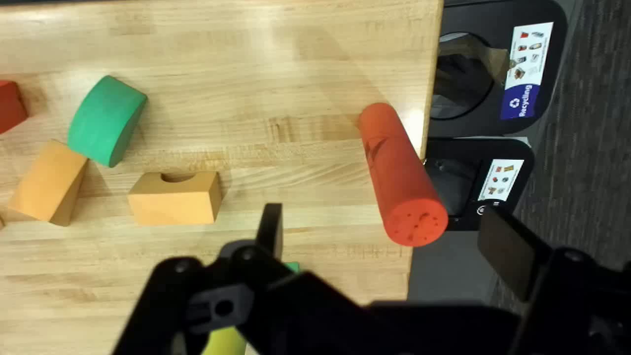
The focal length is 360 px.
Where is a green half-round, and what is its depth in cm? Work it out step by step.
Position in the image: (101, 120)
Opposite edges: (87, 158), (125, 84)
Span in the image = √((125 - 87)² + (158 - 84)²) = 83 px
True span ≈ 7.1 cm
Distance from the camera = focal length · true span / span in the image = 360 · 7.1 / 83 = 30.8 cm
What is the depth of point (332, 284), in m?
0.447
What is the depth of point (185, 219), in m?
0.348
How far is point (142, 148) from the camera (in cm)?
35.2
